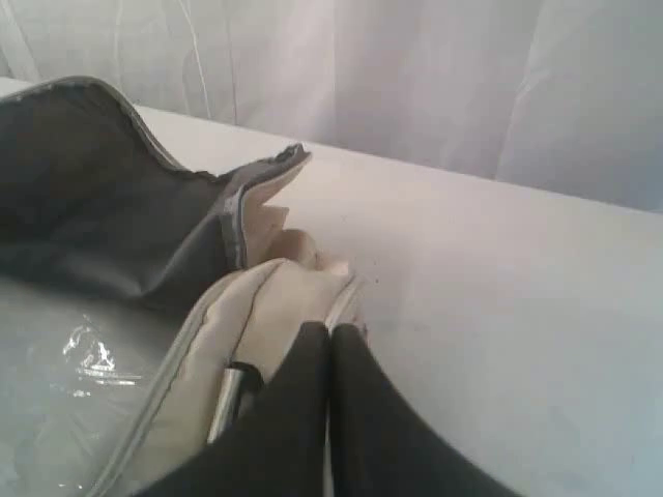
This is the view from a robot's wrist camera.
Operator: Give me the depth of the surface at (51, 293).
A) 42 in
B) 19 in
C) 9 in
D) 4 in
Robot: B
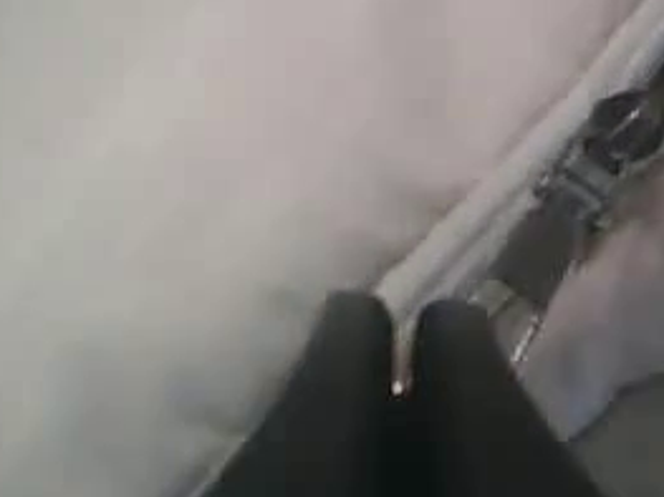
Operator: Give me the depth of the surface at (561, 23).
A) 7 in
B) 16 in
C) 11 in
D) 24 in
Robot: A
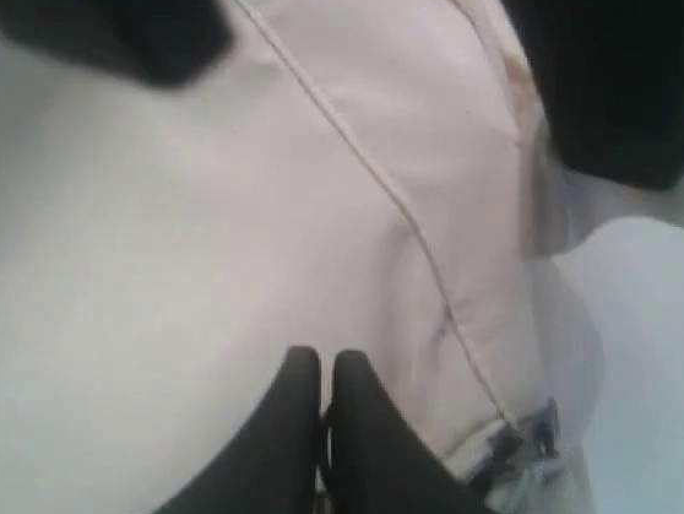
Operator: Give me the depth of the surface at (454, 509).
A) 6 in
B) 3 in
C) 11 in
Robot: B
